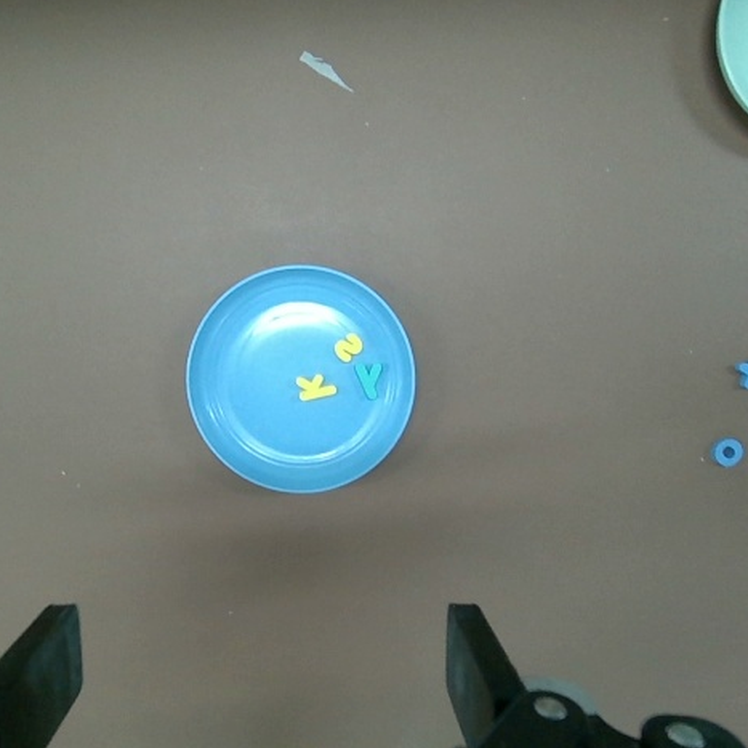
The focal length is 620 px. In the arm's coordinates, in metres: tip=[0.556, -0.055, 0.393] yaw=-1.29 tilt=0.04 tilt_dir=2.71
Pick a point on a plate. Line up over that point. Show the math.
Plate: at (303, 378)
Where the gripper would land: (305, 401)
Error right in the picture ≈ -0.001 m
Error up in the picture ≈ 0.020 m
Picture right, in the arm's axes = (cos(yaw), sin(yaw)) = (cos(-1.29), sin(-1.29)) = (0.277, -0.961)
Picture up, in the arm's axes = (-sin(yaw), cos(yaw)) = (0.961, 0.277)
Move = error right × picture right + error up × picture up = -0.001 × (0.277, -0.961) + 0.020 × (0.961, 0.277) = (0.019, 0.007) m
New position = tip + move = (0.556, -0.055) + (0.019, 0.007) = (0.575, -0.048) m
Distance to move = √(0.019² + 0.007²) = 0.02025 m
Already lined up (within 0.02 m)? 0.02025 ≥ 0.02, so no
